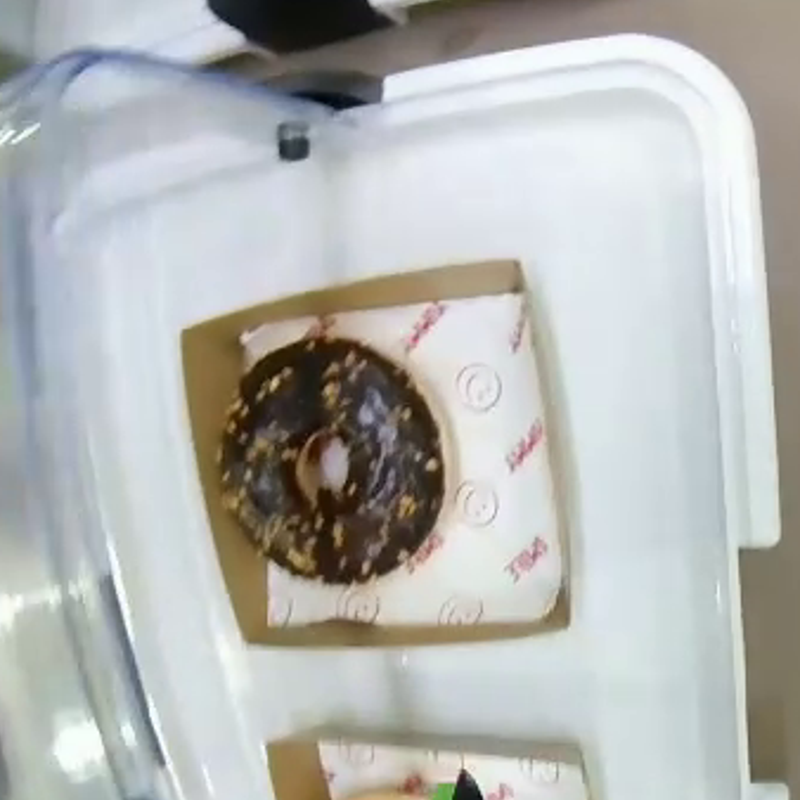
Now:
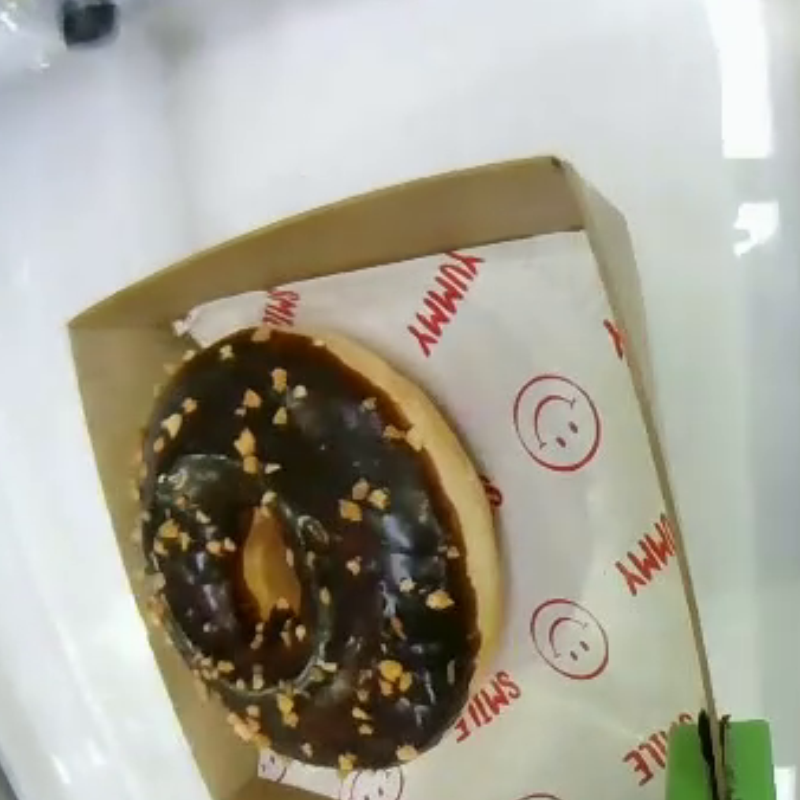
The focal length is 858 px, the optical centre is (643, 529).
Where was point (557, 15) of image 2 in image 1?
[564, 165]
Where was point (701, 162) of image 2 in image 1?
[646, 253]
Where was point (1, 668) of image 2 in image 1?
[149, 583]
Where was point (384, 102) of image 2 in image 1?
[464, 213]
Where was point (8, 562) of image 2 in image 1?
[171, 501]
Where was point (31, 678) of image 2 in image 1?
[173, 591]
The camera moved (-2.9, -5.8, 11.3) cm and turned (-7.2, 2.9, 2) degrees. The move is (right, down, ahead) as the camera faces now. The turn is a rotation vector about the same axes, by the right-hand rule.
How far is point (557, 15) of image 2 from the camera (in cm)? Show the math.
Match in image 1: (564, 165)
Lens distortion: too large to triangulate
Depth ≈ 15.1 cm
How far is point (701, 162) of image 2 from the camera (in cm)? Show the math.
Match in image 1: (646, 253)
Lens distortion: too large to triangulate
Depth ≈ 16.5 cm
